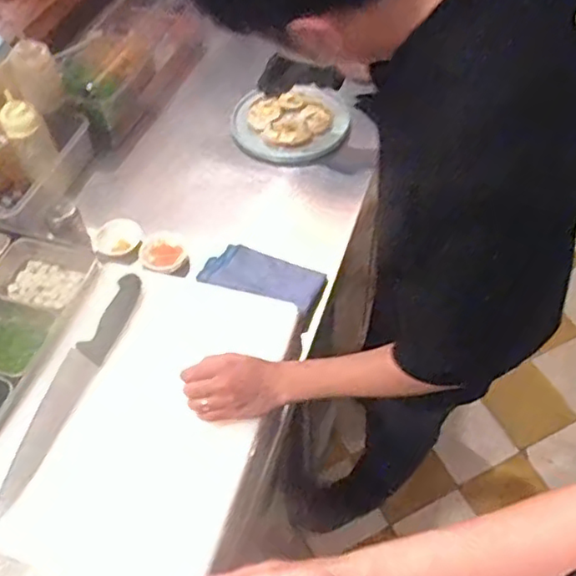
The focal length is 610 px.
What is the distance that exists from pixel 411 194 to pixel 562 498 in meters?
0.575

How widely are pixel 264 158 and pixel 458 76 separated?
461 millimetres

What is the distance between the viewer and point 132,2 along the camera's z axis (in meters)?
1.178

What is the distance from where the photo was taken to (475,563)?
17.73 inches

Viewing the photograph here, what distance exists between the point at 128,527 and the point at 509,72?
722mm

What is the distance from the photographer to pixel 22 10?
1.183 meters

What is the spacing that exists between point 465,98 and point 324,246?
372 mm

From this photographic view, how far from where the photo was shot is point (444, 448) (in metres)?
1.763

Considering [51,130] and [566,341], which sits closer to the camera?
[51,130]

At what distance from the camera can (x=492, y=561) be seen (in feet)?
1.472

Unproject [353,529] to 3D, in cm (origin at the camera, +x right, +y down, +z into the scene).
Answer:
(16.6, 61.2, 154.4)

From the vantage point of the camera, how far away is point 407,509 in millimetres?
1564

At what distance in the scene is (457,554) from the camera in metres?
0.455

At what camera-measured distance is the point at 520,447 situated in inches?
69.60

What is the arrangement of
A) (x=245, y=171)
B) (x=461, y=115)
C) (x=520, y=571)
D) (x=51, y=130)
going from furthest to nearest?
1. (x=245, y=171)
2. (x=51, y=130)
3. (x=461, y=115)
4. (x=520, y=571)

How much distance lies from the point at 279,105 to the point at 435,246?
38.9 centimetres

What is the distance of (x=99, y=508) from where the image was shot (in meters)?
0.780

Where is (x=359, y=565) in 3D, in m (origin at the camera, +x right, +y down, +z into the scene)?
(0.053, 0.208, 0.456)

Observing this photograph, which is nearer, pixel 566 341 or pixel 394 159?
pixel 394 159

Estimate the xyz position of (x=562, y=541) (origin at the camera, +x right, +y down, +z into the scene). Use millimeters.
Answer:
(198, 183, 439)

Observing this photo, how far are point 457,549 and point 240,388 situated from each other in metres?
0.331

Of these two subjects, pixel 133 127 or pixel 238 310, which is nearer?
pixel 238 310

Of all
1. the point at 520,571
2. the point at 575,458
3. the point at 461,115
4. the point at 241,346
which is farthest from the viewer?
the point at 575,458
